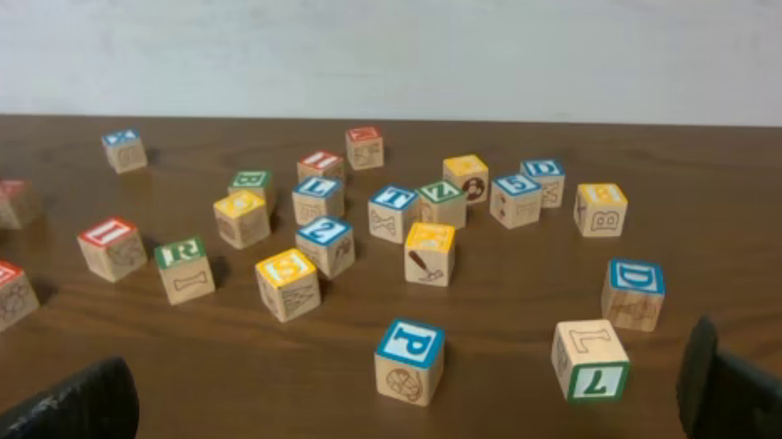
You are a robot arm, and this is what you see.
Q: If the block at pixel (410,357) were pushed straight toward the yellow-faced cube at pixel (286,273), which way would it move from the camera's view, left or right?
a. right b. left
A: b
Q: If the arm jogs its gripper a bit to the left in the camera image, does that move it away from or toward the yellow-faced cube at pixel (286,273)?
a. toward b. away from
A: a
